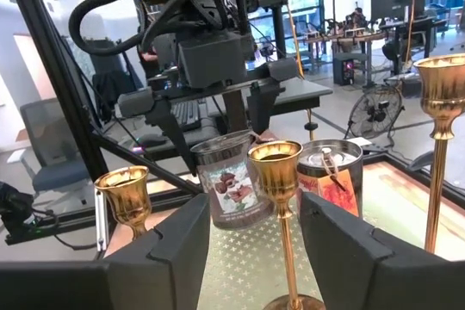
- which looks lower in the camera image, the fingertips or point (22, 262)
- Point (22, 262) is lower in the camera image.
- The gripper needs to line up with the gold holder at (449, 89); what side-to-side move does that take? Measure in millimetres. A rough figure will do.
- It comes to 107 mm to the right.
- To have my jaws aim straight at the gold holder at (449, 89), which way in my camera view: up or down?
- It's up.
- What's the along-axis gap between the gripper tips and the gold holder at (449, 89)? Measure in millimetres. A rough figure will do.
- 57 mm ahead.
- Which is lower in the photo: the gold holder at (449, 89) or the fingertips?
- In the photo, the fingertips appear lower than the gold holder at (449, 89).
